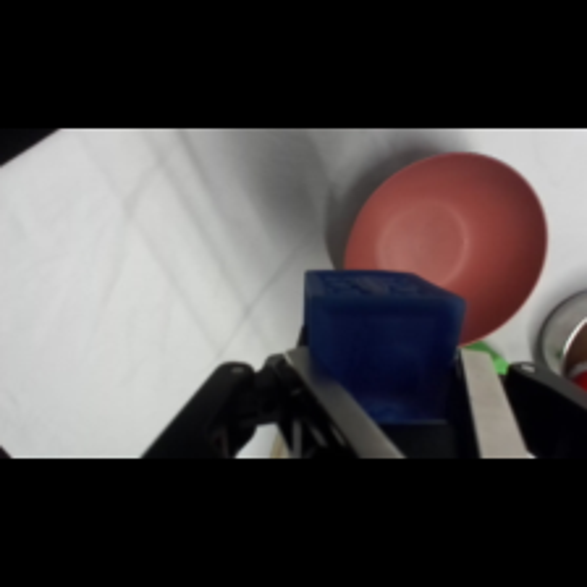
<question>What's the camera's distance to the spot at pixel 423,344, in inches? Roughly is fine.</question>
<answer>4 in.</answer>
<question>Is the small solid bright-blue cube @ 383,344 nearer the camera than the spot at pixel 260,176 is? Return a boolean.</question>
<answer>True</answer>
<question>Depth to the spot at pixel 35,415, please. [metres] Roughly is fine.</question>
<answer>0.41 m.</answer>
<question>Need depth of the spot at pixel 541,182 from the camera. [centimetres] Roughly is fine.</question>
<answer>31 cm.</answer>
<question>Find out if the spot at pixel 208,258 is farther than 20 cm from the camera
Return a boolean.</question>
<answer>True</answer>
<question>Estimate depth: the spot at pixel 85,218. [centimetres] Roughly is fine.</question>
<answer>33 cm.</answer>
